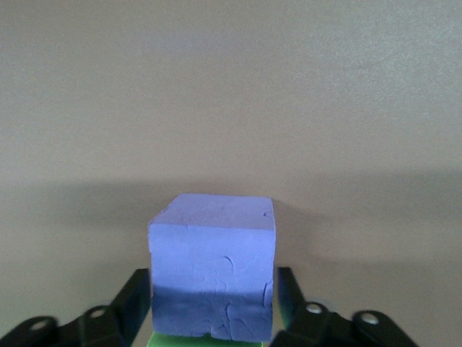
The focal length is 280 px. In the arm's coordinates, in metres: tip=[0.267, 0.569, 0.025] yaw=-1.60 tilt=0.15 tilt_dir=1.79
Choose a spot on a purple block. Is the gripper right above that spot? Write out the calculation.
Purple block: at (213, 267)
Where the gripper would land: (214, 276)
Error right in the picture: about 0.006 m
Error up in the picture: about 0.021 m
Picture right, in the arm's axes = (cos(yaw), sin(yaw)) = (cos(-1.60), sin(-1.60)) = (-0.029, -1.000)
Picture up, in the arm's axes = (-sin(yaw), cos(yaw)) = (1.000, -0.029)
Move = error right * picture right + error up * picture up = 0.006 * (-0.029, -1.000) + 0.021 * (1.000, -0.029) = (0.021, -0.007) m
Goal = tip + move = (0.267, 0.569) + (0.021, -0.007) = (0.288, 0.562) m
Distance to move = sqrt(0.021^2 + (-0.007)^2) = 0.022 m
Lined up (within 0.02 m)? 0.022 >= 0.02, so no
